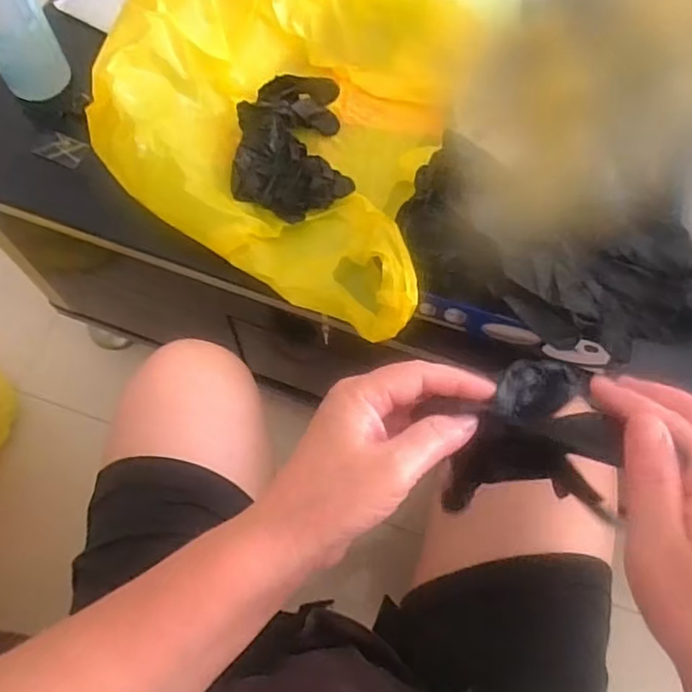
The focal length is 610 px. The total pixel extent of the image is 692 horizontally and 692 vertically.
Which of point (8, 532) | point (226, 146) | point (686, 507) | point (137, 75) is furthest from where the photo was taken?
point (8, 532)

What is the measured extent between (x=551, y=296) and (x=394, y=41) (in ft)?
1.143

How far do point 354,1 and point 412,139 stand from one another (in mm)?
153

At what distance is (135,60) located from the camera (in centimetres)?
52.5

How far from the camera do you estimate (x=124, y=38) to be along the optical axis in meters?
0.516

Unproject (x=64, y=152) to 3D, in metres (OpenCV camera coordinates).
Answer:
(-0.274, -0.189, 0.594)

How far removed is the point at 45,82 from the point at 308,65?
0.260 metres

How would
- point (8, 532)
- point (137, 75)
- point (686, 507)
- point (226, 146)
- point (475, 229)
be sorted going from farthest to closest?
point (8, 532) > point (226, 146) > point (137, 75) > point (475, 229) > point (686, 507)

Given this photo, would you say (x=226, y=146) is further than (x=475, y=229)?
Yes

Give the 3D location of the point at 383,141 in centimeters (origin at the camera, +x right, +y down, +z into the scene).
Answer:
(3.8, -20.8, 61.9)

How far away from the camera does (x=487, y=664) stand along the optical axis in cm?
40.0

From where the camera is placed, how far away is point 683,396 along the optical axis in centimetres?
30.1

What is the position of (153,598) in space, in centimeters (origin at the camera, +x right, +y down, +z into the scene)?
(-8.5, 11.2, 27.1)

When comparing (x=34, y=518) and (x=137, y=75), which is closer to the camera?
(x=137, y=75)

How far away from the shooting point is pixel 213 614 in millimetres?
267

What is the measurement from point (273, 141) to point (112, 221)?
0.355m

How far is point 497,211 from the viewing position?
1.566 ft

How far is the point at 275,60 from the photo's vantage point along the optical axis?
626 millimetres

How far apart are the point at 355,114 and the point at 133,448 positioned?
1.299ft

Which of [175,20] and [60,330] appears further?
[60,330]

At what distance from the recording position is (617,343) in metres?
0.459

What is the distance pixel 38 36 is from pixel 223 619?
1.816 ft

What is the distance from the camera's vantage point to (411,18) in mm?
635
